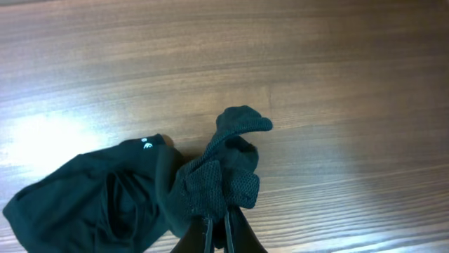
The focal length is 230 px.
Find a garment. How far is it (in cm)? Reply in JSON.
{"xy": [123, 194], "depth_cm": 44.2}
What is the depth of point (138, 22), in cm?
52.8
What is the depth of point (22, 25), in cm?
52.1
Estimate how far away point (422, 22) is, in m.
0.543
